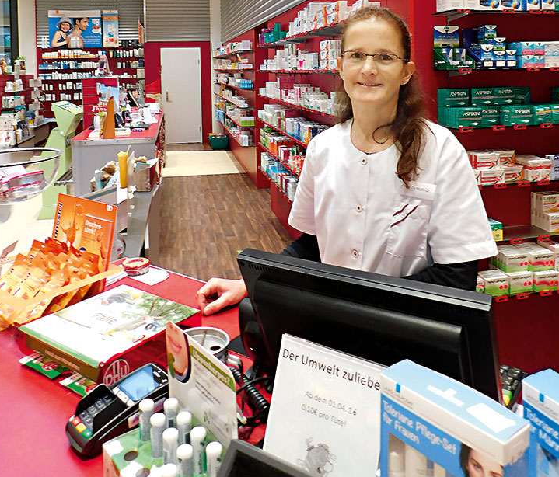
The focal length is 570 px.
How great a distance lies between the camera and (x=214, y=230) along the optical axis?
7039 millimetres

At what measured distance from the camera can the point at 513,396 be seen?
1184 mm

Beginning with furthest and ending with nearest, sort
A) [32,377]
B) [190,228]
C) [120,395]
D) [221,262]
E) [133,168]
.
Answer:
[190,228] > [221,262] > [133,168] > [32,377] > [120,395]

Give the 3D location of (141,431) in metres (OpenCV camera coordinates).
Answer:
(-0.27, 0.38, 1.12)

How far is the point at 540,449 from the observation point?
0.67m

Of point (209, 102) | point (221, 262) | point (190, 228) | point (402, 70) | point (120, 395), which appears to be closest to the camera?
point (120, 395)

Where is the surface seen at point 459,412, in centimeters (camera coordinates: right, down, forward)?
(19, 19, 61)

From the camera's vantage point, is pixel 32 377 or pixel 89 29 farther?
pixel 89 29

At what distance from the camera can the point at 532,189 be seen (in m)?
3.28

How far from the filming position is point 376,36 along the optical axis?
5.59 ft

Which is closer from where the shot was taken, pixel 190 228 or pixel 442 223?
pixel 442 223

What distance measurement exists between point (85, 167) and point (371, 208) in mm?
4521

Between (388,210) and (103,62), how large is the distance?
10500mm

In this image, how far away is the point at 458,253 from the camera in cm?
170

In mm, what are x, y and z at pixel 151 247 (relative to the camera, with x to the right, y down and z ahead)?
(-1104, 77, 4947)

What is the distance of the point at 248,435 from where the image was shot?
1190 mm

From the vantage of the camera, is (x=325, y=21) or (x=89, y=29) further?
(x=89, y=29)

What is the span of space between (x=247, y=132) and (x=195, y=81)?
6333 millimetres

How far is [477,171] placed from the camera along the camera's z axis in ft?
9.94

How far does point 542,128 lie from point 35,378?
2.88 metres

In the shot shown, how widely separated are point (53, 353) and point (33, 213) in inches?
263

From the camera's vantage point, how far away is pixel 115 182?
3.27m

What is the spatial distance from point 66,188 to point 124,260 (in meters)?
5.15
